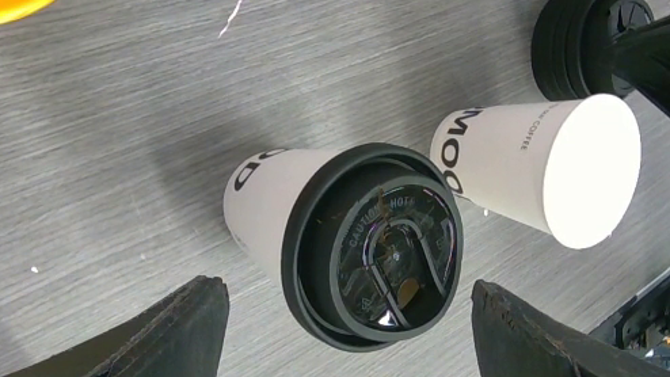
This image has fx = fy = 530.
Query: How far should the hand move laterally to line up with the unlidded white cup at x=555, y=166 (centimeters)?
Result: right: 10.8
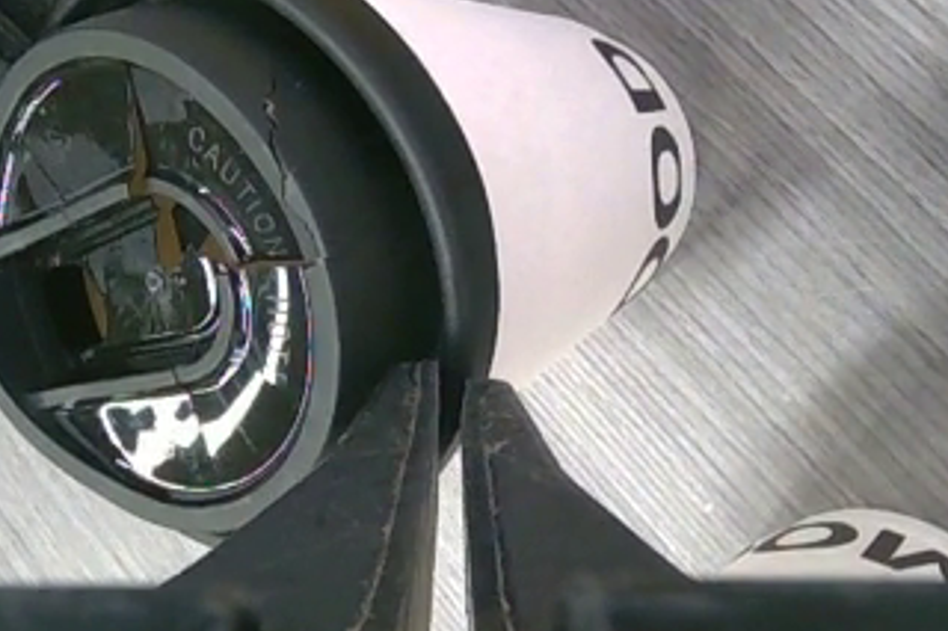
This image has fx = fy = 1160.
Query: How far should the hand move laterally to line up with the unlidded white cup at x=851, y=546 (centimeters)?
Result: right: 7.4
